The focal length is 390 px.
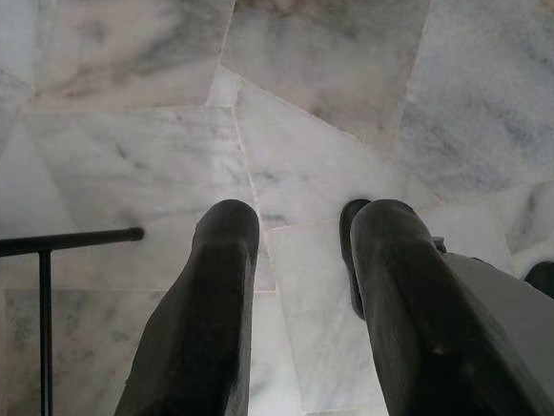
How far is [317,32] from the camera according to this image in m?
0.607

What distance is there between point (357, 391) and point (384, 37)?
56.8cm

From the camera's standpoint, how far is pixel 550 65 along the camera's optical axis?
0.582 m

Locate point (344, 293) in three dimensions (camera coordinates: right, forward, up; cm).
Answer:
(11.0, 62.6, -13.8)

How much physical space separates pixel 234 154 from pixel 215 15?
225 millimetres

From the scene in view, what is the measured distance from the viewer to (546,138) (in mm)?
588

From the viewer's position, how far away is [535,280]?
0.589 m

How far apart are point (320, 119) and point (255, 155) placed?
11.9cm

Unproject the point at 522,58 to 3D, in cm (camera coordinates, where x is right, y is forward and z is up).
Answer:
(37.6, 58.5, 22.9)

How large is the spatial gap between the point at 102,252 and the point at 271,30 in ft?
1.522

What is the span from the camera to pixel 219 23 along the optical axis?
62.0 cm

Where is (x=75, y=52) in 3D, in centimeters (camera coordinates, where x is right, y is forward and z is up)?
(-34.0, 65.1, 26.2)

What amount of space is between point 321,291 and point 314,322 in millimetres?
54

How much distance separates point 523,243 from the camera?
59.7 centimetres

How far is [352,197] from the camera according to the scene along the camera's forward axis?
2.027 ft

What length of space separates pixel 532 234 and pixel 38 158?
0.821 m

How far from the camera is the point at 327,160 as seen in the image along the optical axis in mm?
619

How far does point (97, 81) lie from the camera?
651 mm
